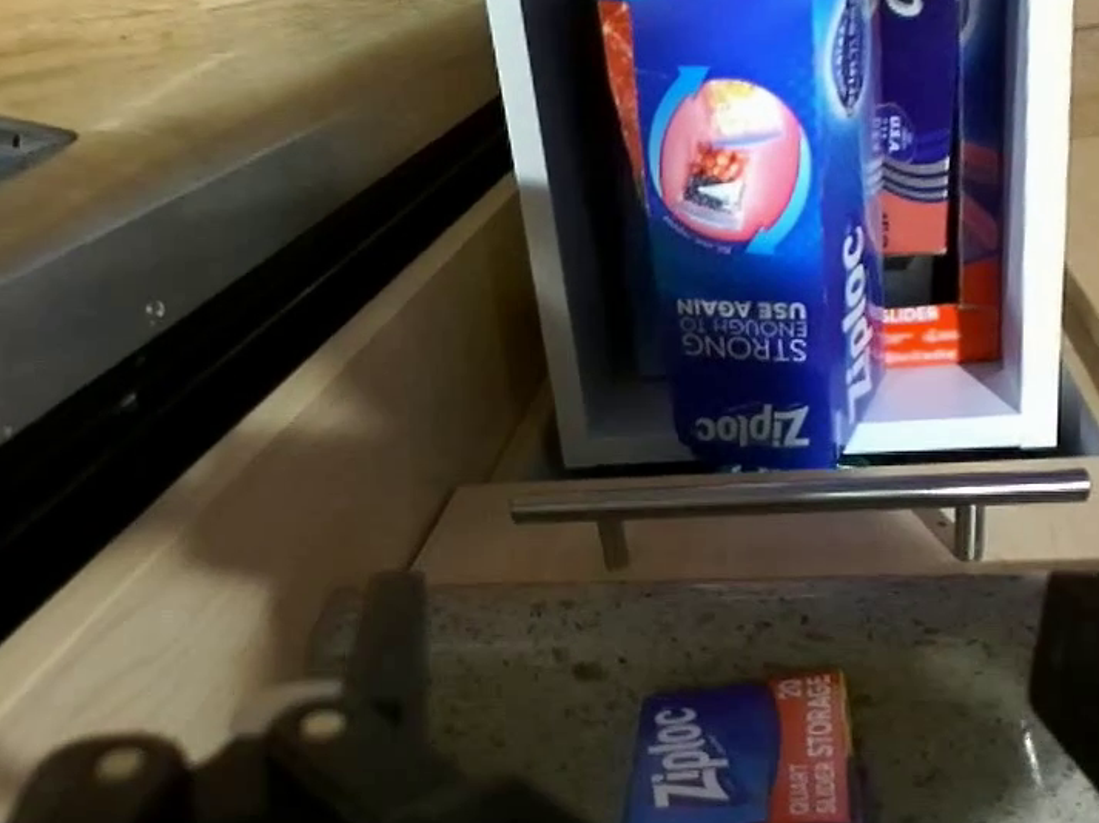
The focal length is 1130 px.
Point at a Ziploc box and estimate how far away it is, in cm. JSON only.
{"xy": [742, 760], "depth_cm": 30.3}
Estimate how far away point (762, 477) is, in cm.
44.1
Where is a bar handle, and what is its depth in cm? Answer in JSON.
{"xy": [762, 495], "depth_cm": 41.0}
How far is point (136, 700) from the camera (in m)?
0.287
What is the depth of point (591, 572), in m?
0.439
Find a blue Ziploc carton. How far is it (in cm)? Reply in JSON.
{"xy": [913, 225], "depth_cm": 57.1}
